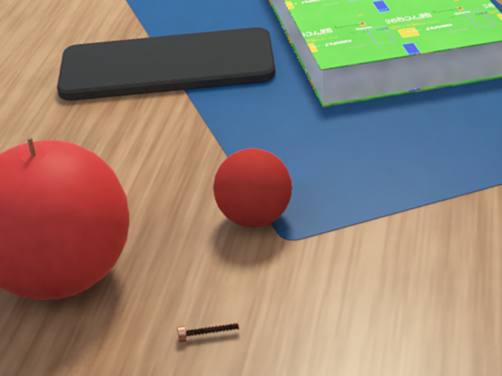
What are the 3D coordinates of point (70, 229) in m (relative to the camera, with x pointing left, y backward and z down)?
(0.086, -0.543, 0.020)

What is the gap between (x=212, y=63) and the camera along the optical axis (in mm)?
773

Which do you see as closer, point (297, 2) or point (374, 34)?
point (374, 34)

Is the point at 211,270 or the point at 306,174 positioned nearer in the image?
the point at 211,270

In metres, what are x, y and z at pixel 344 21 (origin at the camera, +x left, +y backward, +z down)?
(-0.063, -0.766, -0.112)

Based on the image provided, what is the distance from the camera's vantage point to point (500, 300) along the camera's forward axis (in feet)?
1.84

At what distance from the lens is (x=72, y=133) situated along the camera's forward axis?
72.6cm

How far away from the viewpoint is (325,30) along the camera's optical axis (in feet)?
2.48

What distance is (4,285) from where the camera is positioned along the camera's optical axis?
22.07 inches

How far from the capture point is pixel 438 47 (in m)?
0.72

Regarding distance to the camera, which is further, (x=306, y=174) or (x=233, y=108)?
(x=233, y=108)

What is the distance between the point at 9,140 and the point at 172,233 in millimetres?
157

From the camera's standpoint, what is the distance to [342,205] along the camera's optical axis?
636mm

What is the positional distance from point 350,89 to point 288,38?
0.10 metres

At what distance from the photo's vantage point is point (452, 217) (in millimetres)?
620

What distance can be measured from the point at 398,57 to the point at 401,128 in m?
0.05

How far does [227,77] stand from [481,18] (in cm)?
17.3
